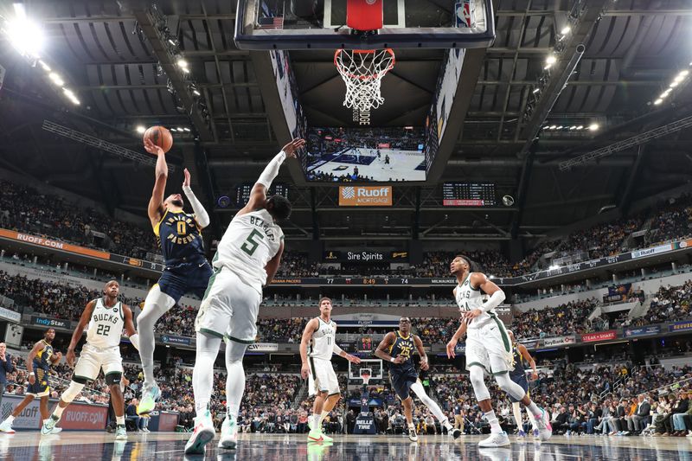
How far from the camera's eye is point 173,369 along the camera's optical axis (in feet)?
110

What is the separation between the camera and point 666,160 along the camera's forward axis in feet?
110

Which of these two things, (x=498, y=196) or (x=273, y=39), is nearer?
(x=273, y=39)

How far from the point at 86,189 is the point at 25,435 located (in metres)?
33.2

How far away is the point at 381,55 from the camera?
16.7 meters

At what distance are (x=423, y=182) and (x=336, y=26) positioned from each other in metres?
15.5

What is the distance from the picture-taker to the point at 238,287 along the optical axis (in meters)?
4.15

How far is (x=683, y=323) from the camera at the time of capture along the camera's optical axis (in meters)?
26.5

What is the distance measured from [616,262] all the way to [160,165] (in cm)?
3289

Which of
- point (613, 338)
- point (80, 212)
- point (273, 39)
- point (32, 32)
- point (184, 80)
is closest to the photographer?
point (273, 39)

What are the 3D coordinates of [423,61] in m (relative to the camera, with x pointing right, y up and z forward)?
(3.56, 7.75, 23.28)

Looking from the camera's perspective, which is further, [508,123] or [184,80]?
[508,123]

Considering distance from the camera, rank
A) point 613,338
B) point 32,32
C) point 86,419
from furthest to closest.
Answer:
point 613,338, point 32,32, point 86,419

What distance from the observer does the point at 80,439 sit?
6430 mm

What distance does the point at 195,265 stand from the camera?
5602mm

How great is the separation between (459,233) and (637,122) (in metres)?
14.8

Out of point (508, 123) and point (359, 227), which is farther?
point (359, 227)

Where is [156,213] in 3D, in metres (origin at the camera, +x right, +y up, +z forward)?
(-2.12, 0.19, 5.68)

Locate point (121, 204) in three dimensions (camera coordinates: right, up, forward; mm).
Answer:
(-17242, 1993, 38938)

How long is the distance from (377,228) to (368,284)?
470 centimetres

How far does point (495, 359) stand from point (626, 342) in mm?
29892

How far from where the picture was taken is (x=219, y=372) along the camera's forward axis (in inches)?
1330

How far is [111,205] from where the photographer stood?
38.2 meters
